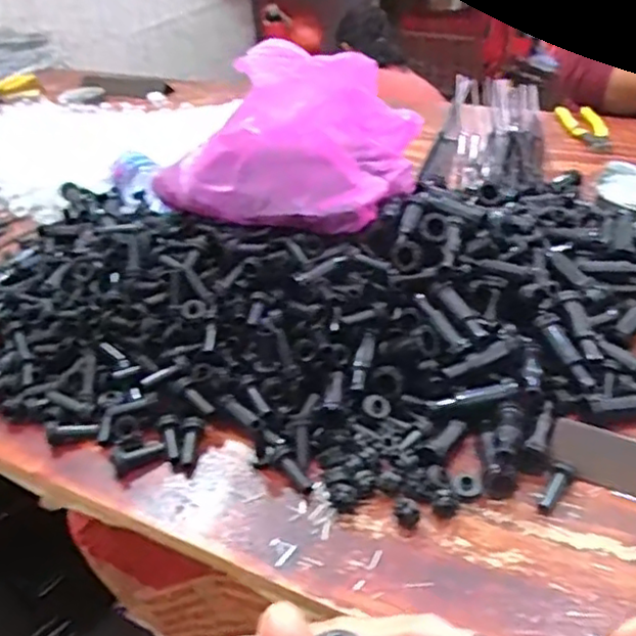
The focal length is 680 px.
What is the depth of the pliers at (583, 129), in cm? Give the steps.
Edges: (554, 108), (612, 145)
Real size across the view ≈ 9.7 cm
Apparent size = √((612 - 554)² + (145 - 108)²) = 69 px
Distance = focal length × real size / apparent size = 680 × 9.7 / 69 = 95.6 cm
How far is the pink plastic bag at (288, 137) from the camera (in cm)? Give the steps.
Edges: (154, 177), (413, 175)
Real size across the view ≈ 23.1 cm
Apparent size = √((413 - 154)² + (177 - 175)²) = 259 px
Distance = focal length × real size / apparent size = 680 × 23.1 / 259 = 60.6 cm
